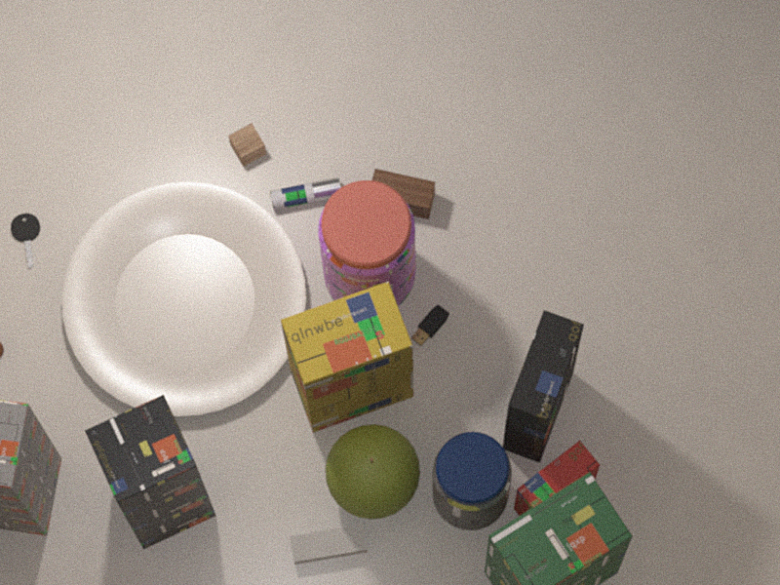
In this image, the depth of the jar at x=471, y=481 is roughly 2.13 metres.
From where the picture was taken, the battery at x=304, y=193 is about 2.30 metres away.
Straight-line distance, the box at x=151, y=472 to pixel x=546, y=510: 0.32 metres.
